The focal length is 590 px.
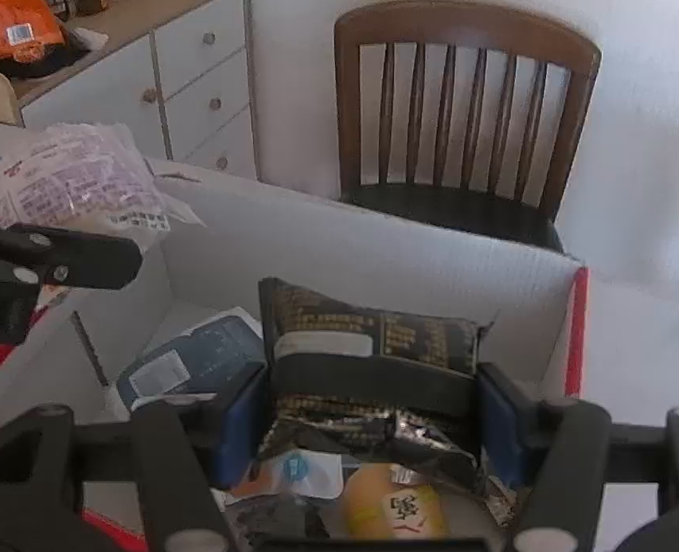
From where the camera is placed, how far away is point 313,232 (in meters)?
0.356

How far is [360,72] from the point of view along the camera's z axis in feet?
3.312

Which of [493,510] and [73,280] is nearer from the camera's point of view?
[73,280]

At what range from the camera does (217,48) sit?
3.469 feet

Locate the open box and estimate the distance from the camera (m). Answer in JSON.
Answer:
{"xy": [387, 240], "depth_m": 0.342}

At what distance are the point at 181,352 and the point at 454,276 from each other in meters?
0.164

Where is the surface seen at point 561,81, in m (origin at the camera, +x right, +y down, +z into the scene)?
(0.383, -0.334, 0.937)

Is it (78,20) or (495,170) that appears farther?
(495,170)

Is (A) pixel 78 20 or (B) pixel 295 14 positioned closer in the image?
(A) pixel 78 20

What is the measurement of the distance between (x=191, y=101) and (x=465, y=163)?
1.721 feet

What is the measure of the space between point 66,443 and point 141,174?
13.2 centimetres

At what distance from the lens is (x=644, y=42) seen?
0.865 metres

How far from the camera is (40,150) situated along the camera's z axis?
18.9 cm

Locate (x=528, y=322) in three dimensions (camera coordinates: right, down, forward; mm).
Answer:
(113, 29, 344)

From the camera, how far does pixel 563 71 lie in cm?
92.2

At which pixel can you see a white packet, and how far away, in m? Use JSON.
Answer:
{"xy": [84, 178], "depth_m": 0.178}

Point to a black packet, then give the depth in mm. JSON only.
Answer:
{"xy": [378, 353], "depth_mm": 130}

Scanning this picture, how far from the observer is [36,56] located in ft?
2.215

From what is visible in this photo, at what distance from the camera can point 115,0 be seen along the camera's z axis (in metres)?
0.981

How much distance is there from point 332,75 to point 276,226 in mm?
876
